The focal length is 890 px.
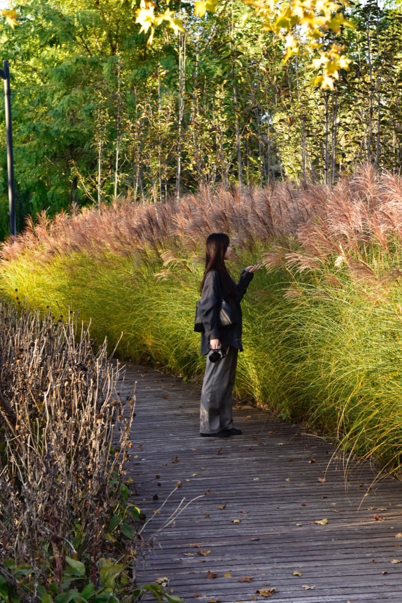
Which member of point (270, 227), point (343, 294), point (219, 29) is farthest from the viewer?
point (219, 29)

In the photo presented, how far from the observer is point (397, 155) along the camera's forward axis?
15.3m

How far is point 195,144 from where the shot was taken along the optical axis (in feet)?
61.0

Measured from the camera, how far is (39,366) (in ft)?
23.9

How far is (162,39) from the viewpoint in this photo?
2974cm

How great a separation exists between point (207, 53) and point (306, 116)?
10.0 meters

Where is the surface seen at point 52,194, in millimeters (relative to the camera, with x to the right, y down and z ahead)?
(-5376, -3876, 32149)

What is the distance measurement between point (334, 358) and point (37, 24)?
26066 mm

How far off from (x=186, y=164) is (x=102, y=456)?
19.0 meters

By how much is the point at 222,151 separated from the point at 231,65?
10.2 feet

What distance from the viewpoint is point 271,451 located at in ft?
24.8

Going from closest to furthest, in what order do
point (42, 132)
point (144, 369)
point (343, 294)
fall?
point (343, 294) < point (144, 369) < point (42, 132)

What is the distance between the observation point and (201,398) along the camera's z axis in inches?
326

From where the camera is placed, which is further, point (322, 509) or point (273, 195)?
point (273, 195)

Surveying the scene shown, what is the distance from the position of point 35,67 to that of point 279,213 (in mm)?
26263

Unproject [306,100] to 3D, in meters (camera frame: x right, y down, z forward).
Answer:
(1.86, -3.54, 15.51)

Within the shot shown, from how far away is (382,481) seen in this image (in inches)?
258

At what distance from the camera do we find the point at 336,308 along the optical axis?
24.5ft

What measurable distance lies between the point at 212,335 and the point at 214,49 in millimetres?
11615

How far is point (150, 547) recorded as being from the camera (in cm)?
487

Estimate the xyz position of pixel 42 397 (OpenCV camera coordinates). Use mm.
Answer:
(-1194, 717, 6697)

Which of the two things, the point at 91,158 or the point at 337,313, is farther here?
the point at 91,158

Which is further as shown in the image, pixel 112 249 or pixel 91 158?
pixel 91 158
